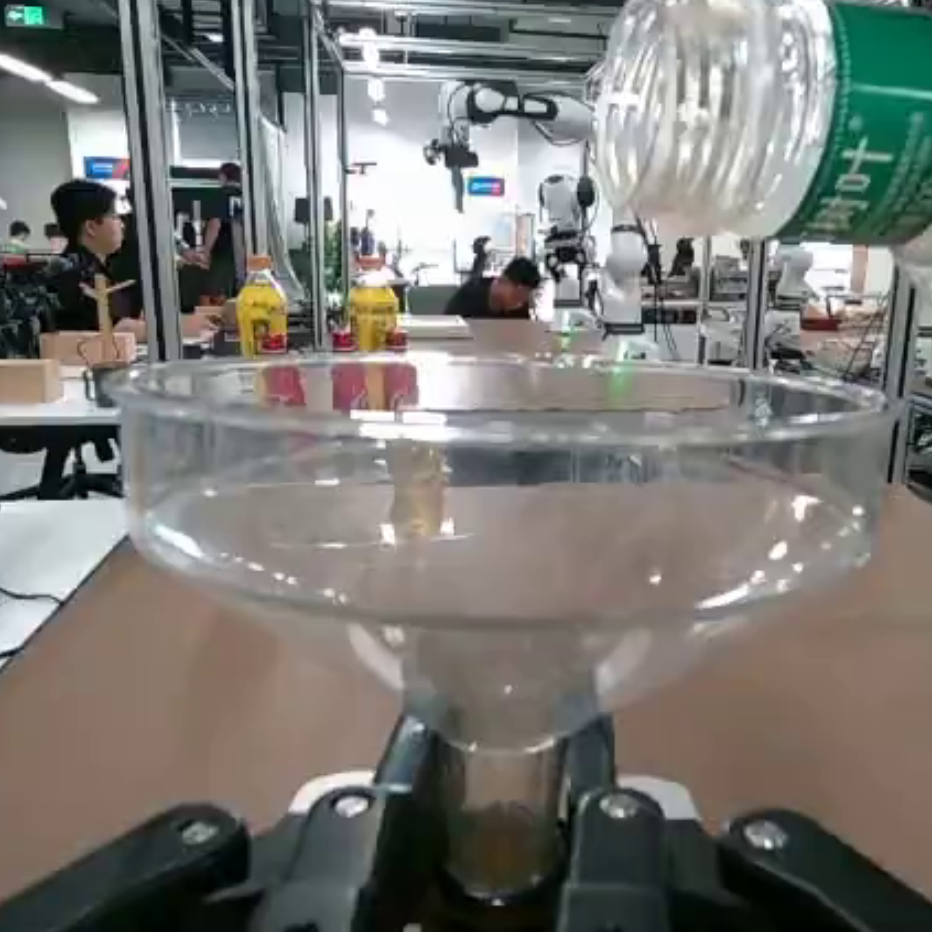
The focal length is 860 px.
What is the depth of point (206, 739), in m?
0.687
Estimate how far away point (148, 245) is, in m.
1.239
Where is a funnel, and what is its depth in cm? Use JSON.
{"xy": [525, 536], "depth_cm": 10.1}
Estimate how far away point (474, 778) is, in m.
0.134
